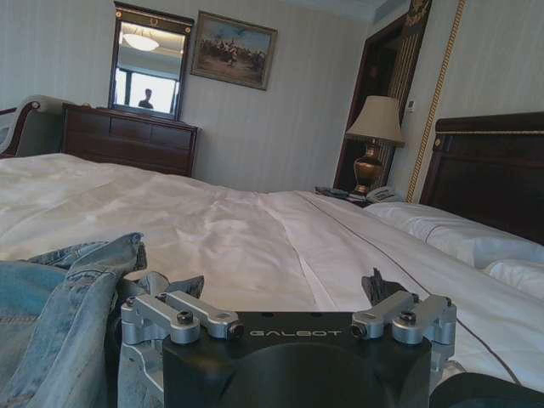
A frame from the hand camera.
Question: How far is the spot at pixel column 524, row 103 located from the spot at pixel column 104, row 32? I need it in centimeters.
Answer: about 346.8 cm

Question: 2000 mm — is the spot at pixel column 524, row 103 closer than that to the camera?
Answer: yes

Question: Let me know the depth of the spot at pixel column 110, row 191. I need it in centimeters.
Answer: about 108.2 cm

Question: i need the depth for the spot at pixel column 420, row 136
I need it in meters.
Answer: about 2.282 m

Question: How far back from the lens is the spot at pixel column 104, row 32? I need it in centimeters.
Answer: about 321.0 cm

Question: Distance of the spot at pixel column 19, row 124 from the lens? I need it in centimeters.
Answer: about 262.4 cm

